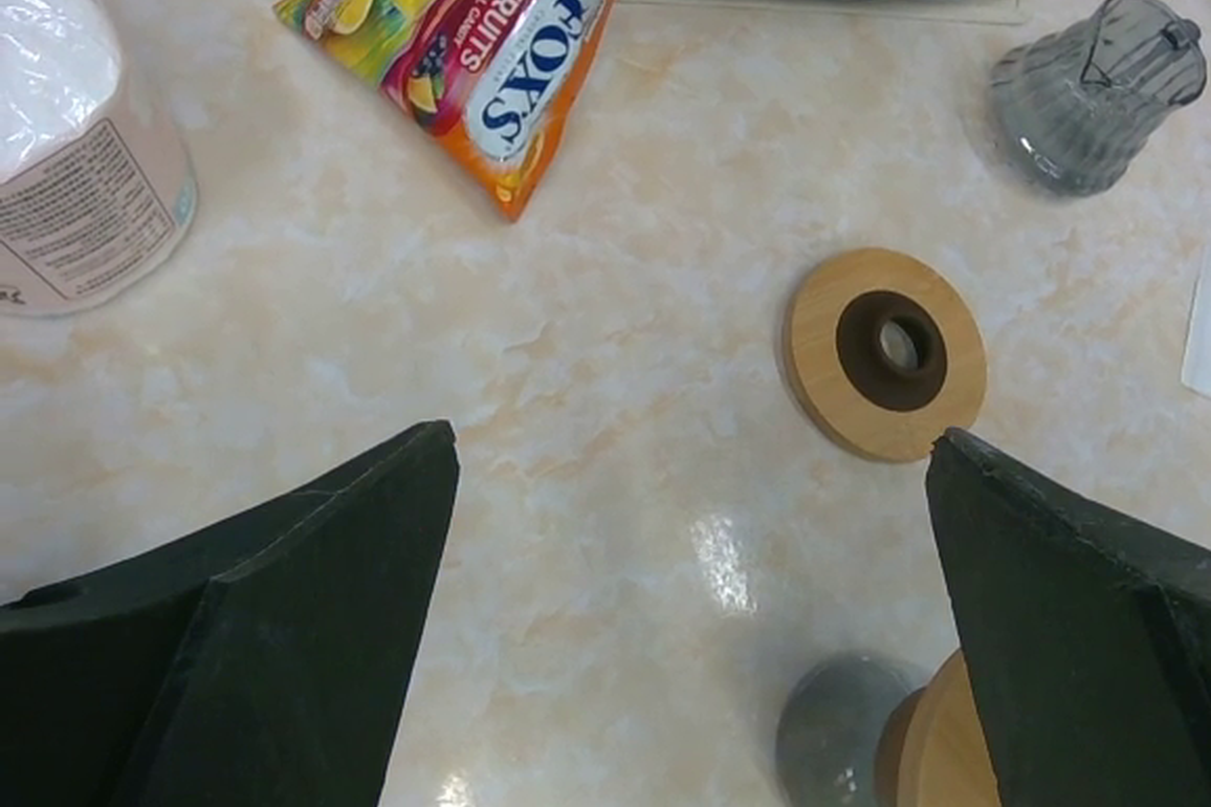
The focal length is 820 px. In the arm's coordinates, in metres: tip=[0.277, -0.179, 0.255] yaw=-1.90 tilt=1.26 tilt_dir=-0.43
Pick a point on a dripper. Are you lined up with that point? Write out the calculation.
Dripper: at (922, 761)
Going straight down, the gripper lands at: (521, 575)
Offset right in the image: about 0.107 m
Offset up in the image: about -0.064 m
Image right, in the arm's axes = (cos(yaw), sin(yaw)) = (cos(-1.90), sin(-1.90)) = (-0.323, -0.946)
Image up, in the arm's axes = (-sin(yaw), cos(yaw)) = (0.946, -0.323)
Move = offset right * image right + offset up * image up = 0.107 * (-0.323, -0.946) + (-0.064) * (0.946, -0.323) = (-0.095, -0.081) m
Goal = tip + move = (0.277, -0.179) + (-0.095, -0.081) = (0.182, -0.260) m
Length of the move = sqrt((-0.095)^2 + (-0.081)^2) = 0.125 m
Lined up (within 0.02 m)? 0.125 >= 0.02, so no
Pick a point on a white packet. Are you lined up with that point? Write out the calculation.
White packet: at (74, 133)
Going straight down, the gripper lands at: (521, 575)
Offset right in the image: about -0.164 m
Offset up in the image: about 0.118 m
Image right, in the arm's axes = (cos(yaw), sin(yaw)) = (cos(-1.90), sin(-1.90)) = (-0.323, -0.946)
Image up, in the arm's axes = (-sin(yaw), cos(yaw)) = (0.946, -0.323)
Move = offset right * image right + offset up * image up = -0.164 * (-0.323, -0.946) + 0.118 * (0.946, -0.323) = (0.165, 0.117) m
Goal = tip + move = (0.277, -0.179) + (0.165, 0.117) = (0.442, -0.062) m
Length of the move = sqrt(0.165^2 + 0.117^2) = 0.202 m
Lined up (within 0.02 m)? 0.202 >= 0.02, so no
